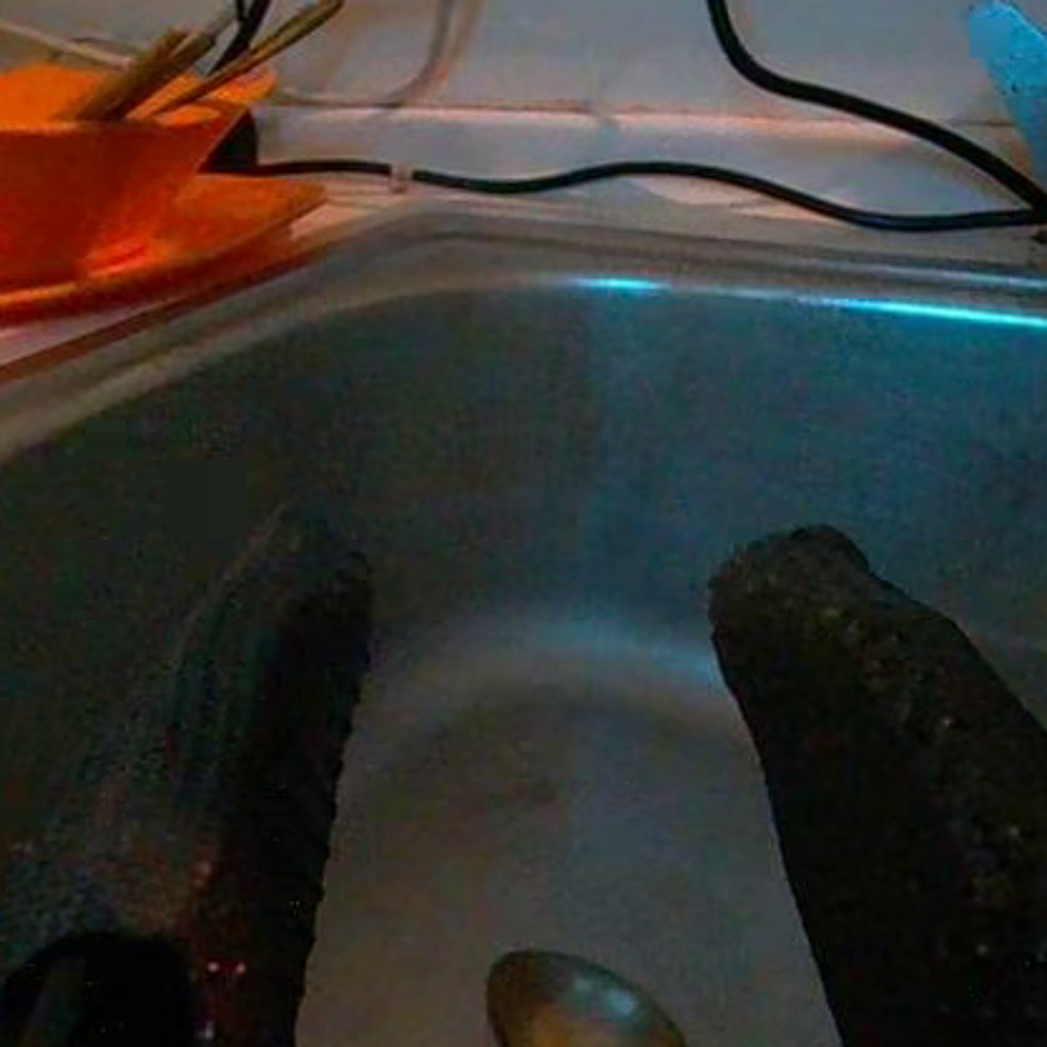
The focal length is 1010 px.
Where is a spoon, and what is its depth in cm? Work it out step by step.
Pixel: (586, 1028)
Opposite edges: (493, 1025), (676, 1025)
Span in pixels = 676 - 493 = 183 px
Real span: about 5.3 cm
Depth = focal length * real span / span in pixels = 1010 * 5.3 / 183 = 29.3 cm
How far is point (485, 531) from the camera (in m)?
0.38
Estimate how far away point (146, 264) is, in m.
0.35
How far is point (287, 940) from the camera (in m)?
0.07
